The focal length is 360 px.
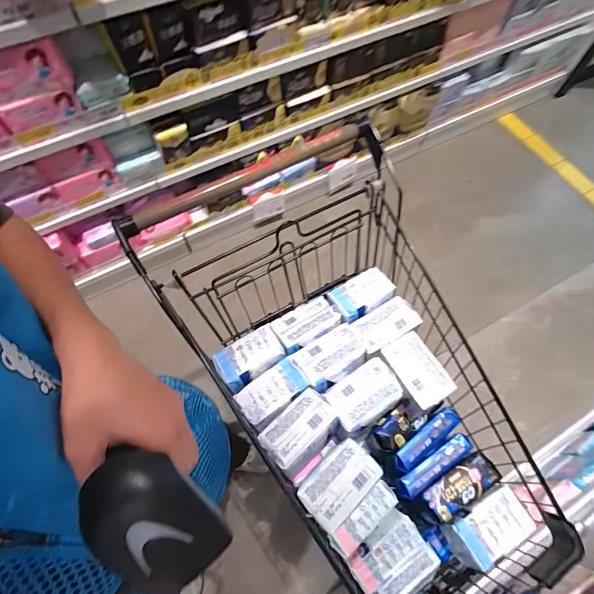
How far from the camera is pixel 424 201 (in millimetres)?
2050

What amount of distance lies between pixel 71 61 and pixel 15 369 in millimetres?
979

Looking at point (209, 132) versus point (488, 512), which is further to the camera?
point (209, 132)

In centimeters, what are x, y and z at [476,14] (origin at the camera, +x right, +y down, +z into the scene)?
(71.1, -112.2, 140.9)

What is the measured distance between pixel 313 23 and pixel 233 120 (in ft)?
1.249

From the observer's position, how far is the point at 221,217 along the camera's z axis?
5.047 ft

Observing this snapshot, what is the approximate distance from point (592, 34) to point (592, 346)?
1.701 meters

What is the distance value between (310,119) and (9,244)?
1282 mm

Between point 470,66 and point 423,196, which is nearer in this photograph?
point 470,66

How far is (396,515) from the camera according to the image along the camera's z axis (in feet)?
2.006

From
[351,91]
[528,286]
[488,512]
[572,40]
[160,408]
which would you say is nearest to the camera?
[160,408]

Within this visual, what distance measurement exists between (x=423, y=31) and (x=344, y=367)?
1.385 meters

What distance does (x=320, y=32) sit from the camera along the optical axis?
3.729 feet

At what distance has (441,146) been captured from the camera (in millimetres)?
2015

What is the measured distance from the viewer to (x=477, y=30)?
147.4 cm

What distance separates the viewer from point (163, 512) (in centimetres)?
22.5

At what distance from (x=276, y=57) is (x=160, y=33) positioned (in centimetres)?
35.5

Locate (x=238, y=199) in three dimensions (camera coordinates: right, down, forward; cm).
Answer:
(-24.6, -41.3, 150.9)

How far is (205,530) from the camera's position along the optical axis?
0.240 metres

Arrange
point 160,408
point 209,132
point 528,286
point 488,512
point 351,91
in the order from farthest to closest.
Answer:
point 528,286 > point 351,91 > point 209,132 > point 488,512 > point 160,408

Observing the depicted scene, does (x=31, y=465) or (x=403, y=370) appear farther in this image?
(x=403, y=370)

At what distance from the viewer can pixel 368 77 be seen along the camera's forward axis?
138.9 centimetres

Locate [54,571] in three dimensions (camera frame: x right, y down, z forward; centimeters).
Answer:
(-17.0, 19.2, 24.8)
